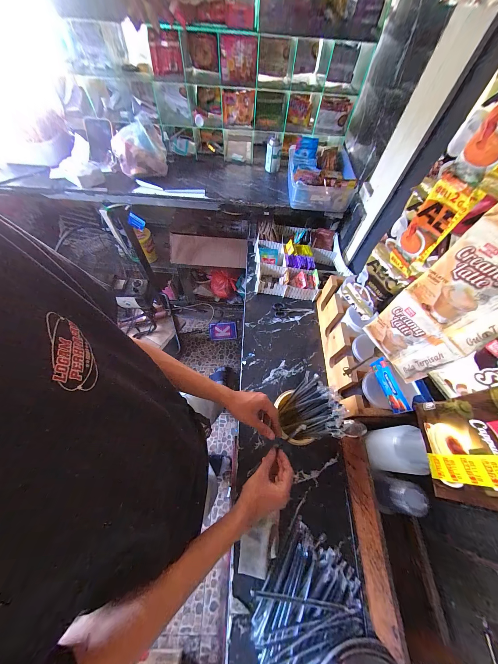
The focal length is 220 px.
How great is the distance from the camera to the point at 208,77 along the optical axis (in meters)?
0.898

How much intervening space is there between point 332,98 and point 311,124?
11.0cm

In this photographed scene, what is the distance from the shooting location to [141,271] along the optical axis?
120.3cm

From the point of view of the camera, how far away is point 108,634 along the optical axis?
26.8cm

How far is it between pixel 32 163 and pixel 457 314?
4.916 feet

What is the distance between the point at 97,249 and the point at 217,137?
31.59 inches

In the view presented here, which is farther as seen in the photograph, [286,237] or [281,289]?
[286,237]

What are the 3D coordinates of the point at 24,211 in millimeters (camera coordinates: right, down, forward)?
(-975, -524, 956)

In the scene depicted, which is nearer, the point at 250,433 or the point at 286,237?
the point at 250,433

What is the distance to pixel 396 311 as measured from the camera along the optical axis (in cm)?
32.3

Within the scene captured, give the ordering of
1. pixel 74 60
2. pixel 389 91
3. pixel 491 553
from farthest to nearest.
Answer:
pixel 74 60, pixel 389 91, pixel 491 553

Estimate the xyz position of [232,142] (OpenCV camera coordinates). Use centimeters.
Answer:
(-9.2, -102.9, 119.4)

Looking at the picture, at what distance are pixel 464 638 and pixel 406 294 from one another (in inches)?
25.99

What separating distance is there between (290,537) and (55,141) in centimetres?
160.3

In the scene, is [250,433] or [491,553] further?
[250,433]

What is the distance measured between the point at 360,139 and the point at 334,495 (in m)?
1.297

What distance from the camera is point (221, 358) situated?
1501mm

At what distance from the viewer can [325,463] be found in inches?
24.69

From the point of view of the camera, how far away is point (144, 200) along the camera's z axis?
0.889 metres

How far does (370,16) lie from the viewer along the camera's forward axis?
2.241ft

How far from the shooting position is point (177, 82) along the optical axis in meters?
0.870

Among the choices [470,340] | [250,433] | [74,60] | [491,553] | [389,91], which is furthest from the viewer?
[74,60]

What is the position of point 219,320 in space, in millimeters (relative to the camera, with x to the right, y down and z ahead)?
(-216, -82, 1617)
